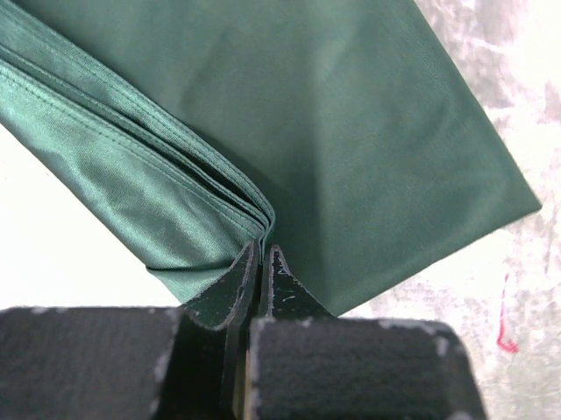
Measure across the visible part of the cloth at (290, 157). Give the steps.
Actual size: about 23.1 cm
Edges: (38, 157), (510, 157)
Size in the image = 510 - 38 = 472 px
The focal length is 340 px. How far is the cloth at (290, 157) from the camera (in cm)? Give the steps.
Distance = focal length * actual size / size in the image = 340 * 23.1 / 472 = 16.6 cm
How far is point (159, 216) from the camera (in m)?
0.17
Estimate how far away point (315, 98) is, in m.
0.16
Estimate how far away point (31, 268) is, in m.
0.21
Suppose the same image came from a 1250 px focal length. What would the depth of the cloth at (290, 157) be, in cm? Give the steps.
Distance = focal length * actual size / size in the image = 1250 * 23.1 / 472 = 61.2 cm
